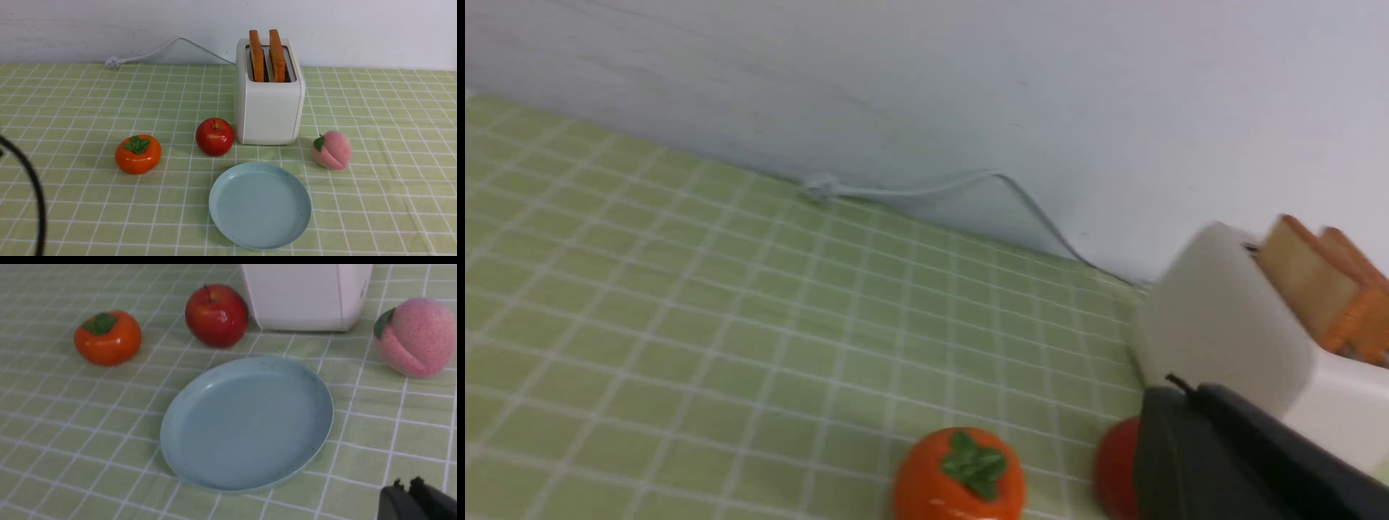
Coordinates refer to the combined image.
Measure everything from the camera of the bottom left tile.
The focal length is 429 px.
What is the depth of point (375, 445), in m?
0.41
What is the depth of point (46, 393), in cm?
60.7
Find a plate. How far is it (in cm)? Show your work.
Position in the image: (248, 425)
Opposite edges: (159, 433), (332, 414)
Apparent size = √((332 − 159)² + (433 − 414)²) = 174 px
Real size ≈ 18.6 cm
Distance from the camera = focal length × real size ÷ apparent size = 429 × 18.6 ÷ 174 = 45.9 cm
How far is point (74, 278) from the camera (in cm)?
84.3
